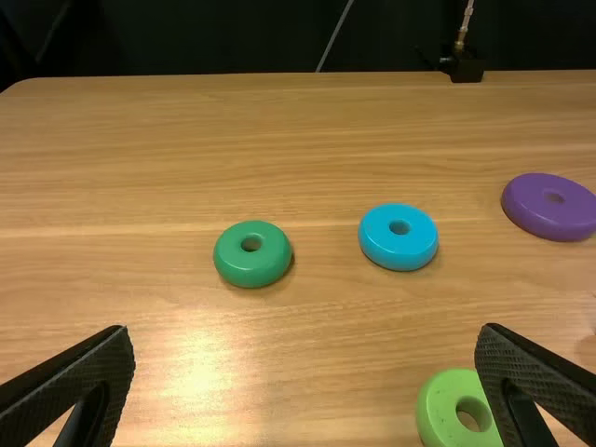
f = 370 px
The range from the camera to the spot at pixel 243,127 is 44.2 cm.
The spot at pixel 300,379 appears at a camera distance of 21.4 cm.
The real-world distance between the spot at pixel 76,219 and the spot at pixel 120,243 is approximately 5.9 cm.
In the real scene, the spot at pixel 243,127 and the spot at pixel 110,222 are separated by 19.7 cm, point to point.
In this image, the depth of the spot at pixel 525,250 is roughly 29.1 cm.
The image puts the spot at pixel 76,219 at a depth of 31.8 cm.
